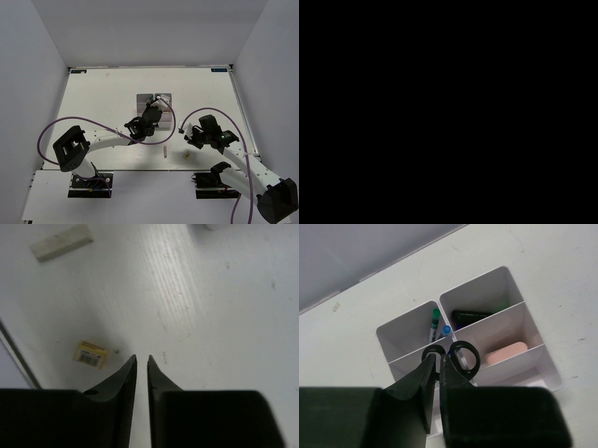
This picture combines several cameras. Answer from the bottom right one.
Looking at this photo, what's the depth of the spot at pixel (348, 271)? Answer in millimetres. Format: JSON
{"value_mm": 551}
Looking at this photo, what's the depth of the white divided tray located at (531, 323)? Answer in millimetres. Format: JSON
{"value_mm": 225}
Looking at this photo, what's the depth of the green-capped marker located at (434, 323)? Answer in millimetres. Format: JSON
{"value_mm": 259}
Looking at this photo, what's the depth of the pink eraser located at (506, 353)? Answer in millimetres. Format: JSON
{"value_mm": 271}
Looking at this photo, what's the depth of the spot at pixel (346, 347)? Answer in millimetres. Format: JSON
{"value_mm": 448}
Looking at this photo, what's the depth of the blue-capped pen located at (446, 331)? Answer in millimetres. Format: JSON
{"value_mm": 224}
